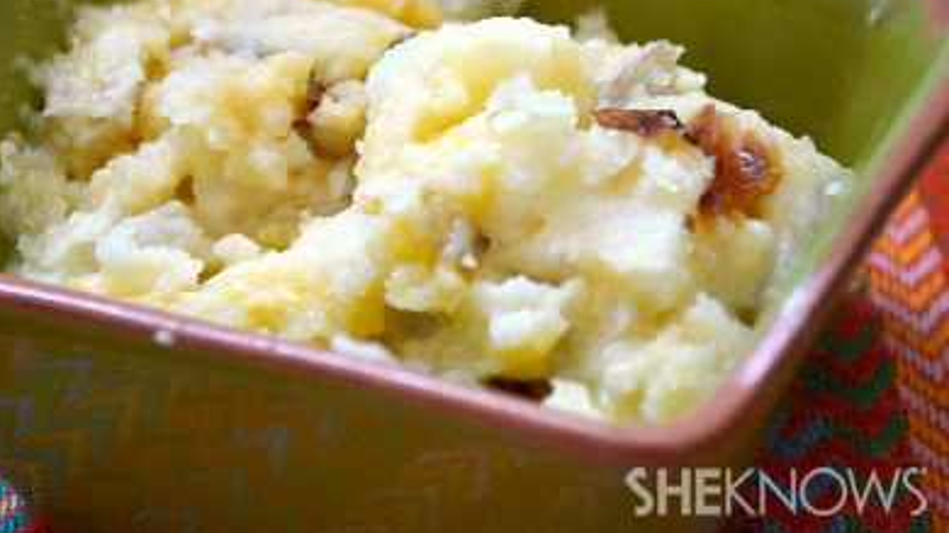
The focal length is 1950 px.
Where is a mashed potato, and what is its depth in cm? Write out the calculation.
Pixel: (407, 169)
Edge pixels: (27, 110), (794, 249)
Size in pixels = √((794 - 27)² + (249 - 110)²) = 779 px
Real size ≈ 9.5 cm
Distance from the camera = focal length · real size / size in pixels = 1950 · 9.5 / 779 = 23.8 cm
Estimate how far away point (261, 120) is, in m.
0.252
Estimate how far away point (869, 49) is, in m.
0.258
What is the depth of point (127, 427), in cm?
22.5
